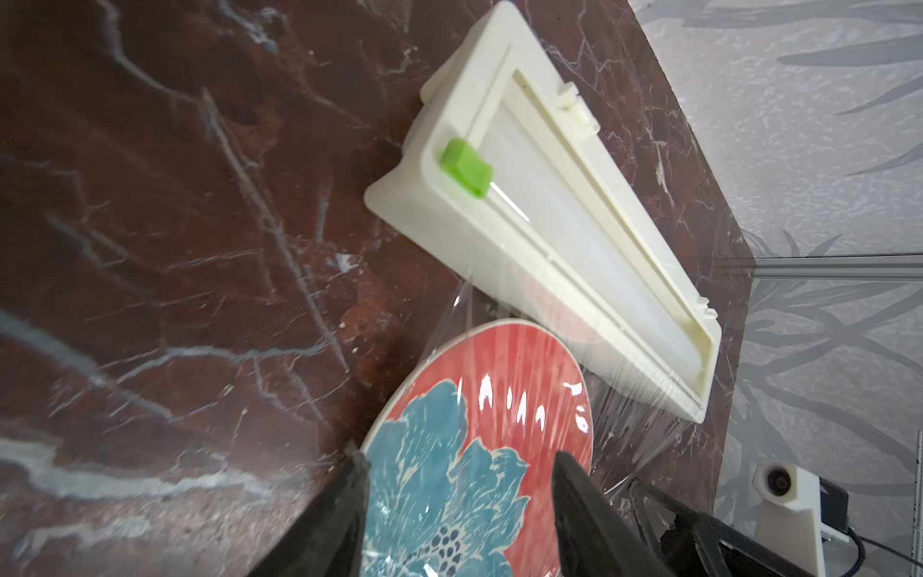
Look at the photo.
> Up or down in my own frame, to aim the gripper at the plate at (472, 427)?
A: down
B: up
A
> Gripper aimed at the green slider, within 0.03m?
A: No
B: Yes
A
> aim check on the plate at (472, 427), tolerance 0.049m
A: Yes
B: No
B
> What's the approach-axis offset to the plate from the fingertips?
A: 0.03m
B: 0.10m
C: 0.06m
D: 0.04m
B
